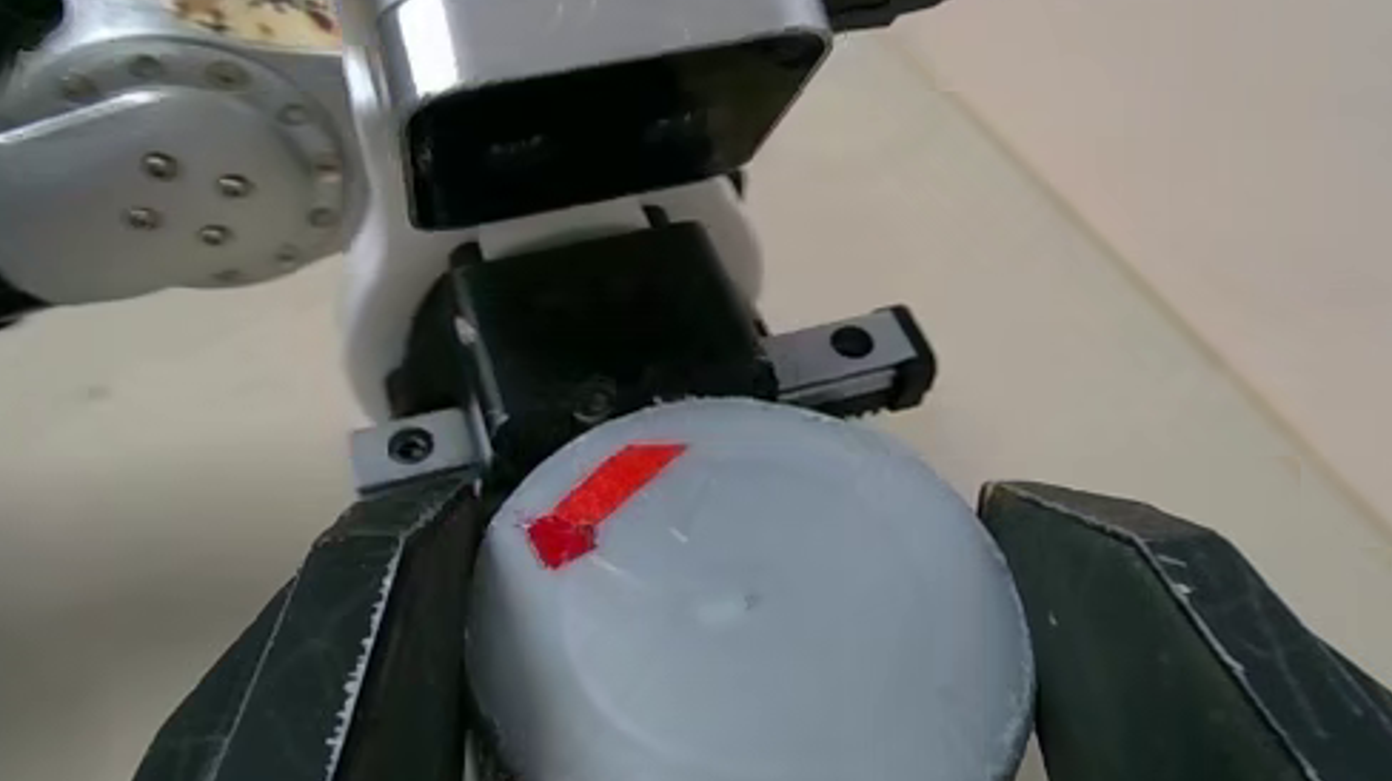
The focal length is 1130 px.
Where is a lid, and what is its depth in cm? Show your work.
Position in the image: (740, 665)
Opposite edges: (467, 663), (1026, 742)
Apparent size = √((1026 - 467)² + (742 - 663)²) = 565 px
Actual size ≈ 4.4 cm
Distance from the camera = focal length · actual size / apparent size = 1130 · 4.4 / 565 = 8.8 cm
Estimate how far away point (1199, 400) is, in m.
0.370
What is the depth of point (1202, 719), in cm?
6.7
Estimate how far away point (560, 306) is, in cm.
14.2
